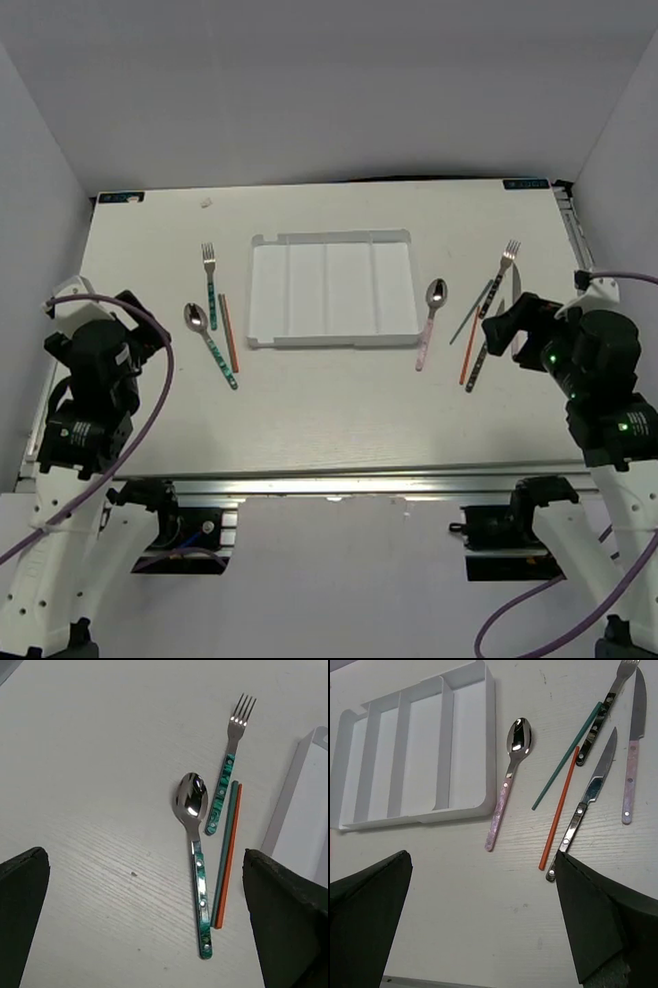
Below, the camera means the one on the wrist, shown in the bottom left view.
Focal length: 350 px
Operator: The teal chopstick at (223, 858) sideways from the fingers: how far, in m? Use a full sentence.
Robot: Measured left/right from the fingertips, the teal chopstick at (223, 858) sits 0.084 m to the right.
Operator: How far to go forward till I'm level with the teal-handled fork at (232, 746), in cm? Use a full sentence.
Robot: Looking down the gripper's axis, the fingertips are behind the teal-handled fork at (232, 746) by 30.0 cm.
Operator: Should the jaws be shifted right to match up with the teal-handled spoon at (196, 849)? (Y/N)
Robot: Y
